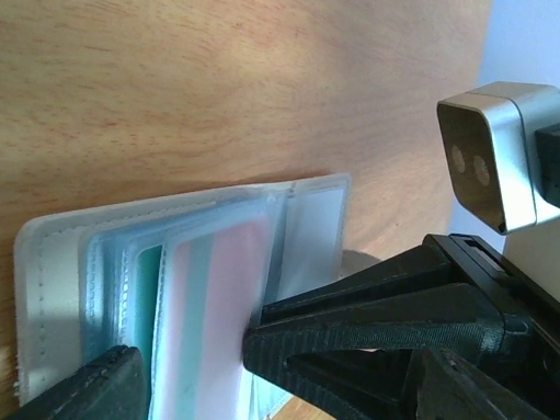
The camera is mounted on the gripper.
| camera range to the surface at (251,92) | 13.7 centimeters. |
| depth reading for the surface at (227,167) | 13.3 centimeters. |
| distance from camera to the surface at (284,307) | 15.4 centimeters. |
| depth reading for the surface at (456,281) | 15.4 centimeters. |
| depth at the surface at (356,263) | 24.5 centimeters. |
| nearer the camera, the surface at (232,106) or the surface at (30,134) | The surface at (30,134). |
